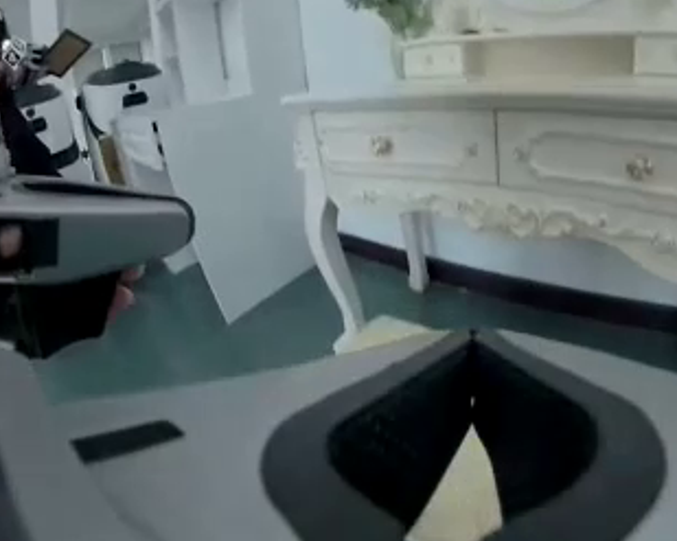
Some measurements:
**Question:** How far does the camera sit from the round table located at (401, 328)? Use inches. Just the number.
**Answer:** round table not found

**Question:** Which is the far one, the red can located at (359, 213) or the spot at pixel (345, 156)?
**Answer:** not found

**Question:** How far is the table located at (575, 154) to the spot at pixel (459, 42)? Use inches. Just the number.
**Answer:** 17.4

